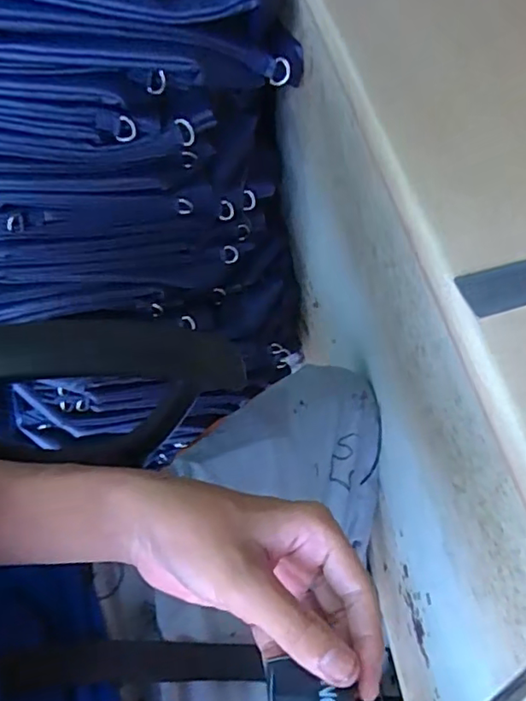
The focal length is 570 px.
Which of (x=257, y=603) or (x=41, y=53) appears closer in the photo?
(x=257, y=603)

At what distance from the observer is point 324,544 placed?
0.261m

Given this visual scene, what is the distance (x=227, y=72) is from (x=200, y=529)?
1.719 ft

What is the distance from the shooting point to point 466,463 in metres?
0.378

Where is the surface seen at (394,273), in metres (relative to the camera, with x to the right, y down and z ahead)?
(0.110, -0.062, 0.467)

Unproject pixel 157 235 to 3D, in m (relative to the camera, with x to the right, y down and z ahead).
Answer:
(-0.128, -0.142, 0.745)

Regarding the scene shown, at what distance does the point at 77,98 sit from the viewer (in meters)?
0.594

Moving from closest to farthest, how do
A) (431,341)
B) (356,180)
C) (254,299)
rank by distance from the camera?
(431,341) < (356,180) < (254,299)

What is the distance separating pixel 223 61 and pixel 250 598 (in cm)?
55.2

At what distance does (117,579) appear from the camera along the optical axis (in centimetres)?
42.5

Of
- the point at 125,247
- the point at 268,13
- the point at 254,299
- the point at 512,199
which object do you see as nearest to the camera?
the point at 512,199

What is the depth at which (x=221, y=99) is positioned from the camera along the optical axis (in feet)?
2.072

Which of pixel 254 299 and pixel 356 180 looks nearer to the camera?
pixel 356 180

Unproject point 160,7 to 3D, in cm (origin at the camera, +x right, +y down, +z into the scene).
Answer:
(-9.2, -32.0, 57.2)

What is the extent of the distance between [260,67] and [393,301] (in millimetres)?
314

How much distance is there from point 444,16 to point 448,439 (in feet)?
1.052

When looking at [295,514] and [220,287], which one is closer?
[295,514]

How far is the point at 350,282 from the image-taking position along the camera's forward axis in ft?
2.154

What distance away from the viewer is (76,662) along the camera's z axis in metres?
0.365

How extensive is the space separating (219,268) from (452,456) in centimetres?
47.4

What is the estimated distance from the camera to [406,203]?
0.359 metres

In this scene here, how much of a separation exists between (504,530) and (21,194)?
585mm

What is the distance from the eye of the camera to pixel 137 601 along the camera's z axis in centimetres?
42.2
